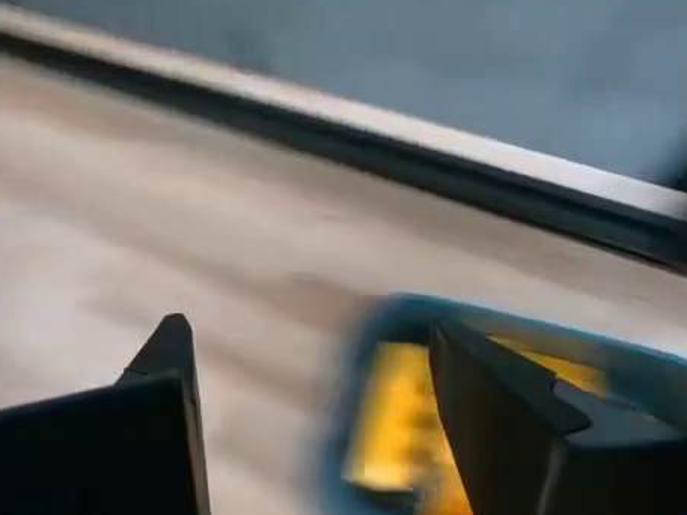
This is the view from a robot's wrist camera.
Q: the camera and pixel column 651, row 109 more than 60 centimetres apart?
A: No.
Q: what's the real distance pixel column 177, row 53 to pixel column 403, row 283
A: About 23.9 centimetres.
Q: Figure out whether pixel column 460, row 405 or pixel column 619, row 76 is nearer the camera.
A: Pixel column 460, row 405.
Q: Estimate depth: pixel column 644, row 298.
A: About 25.1 centimetres.
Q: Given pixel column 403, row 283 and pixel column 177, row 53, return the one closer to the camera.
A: Pixel column 403, row 283.
